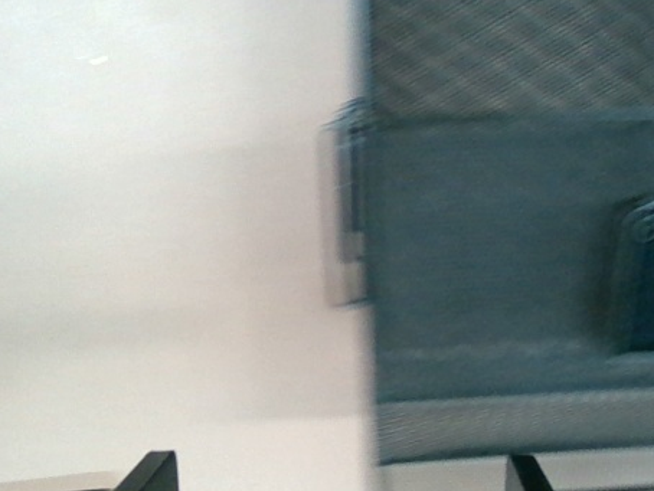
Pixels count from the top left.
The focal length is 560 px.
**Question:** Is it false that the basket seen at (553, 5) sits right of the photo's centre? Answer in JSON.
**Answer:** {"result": "no"}

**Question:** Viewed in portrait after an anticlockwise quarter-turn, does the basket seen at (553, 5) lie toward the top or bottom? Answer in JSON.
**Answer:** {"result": "top"}

